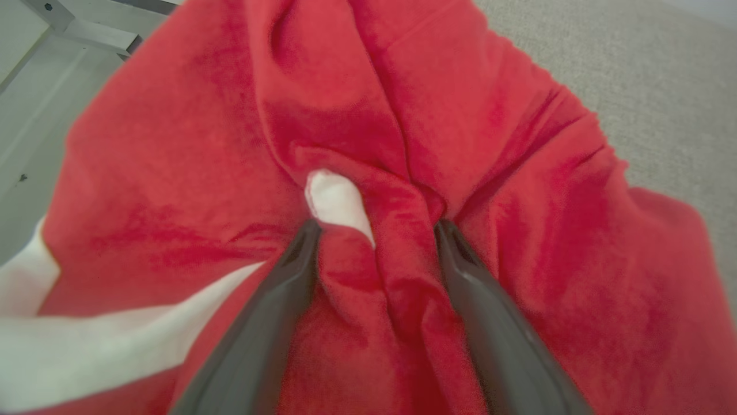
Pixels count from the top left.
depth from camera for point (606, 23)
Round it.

4 inches.

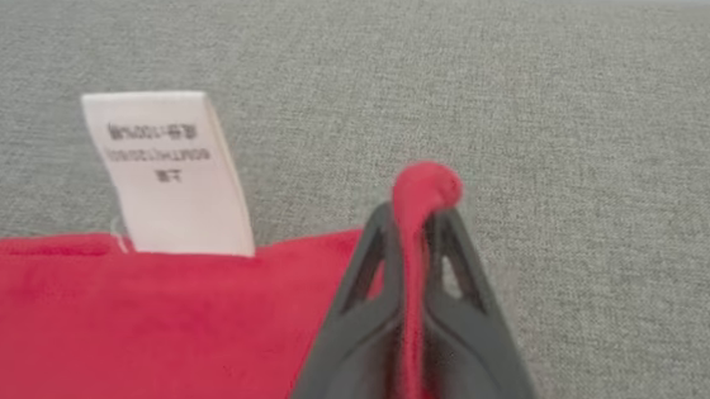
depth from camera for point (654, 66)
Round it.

9 inches.

